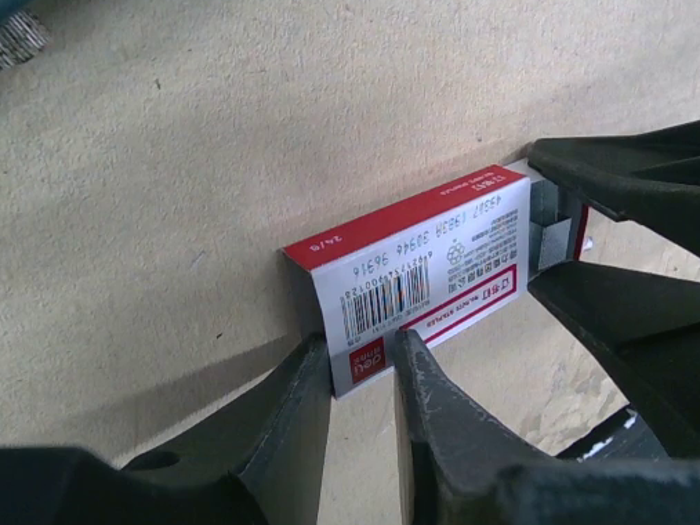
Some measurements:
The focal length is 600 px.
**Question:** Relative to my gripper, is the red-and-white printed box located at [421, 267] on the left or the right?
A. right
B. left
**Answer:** A

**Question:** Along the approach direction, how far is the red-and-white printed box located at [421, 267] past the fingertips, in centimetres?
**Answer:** 1.4 centimetres

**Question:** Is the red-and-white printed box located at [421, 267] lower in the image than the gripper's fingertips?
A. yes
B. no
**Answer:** B

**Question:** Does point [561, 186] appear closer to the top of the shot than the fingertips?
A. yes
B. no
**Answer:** A

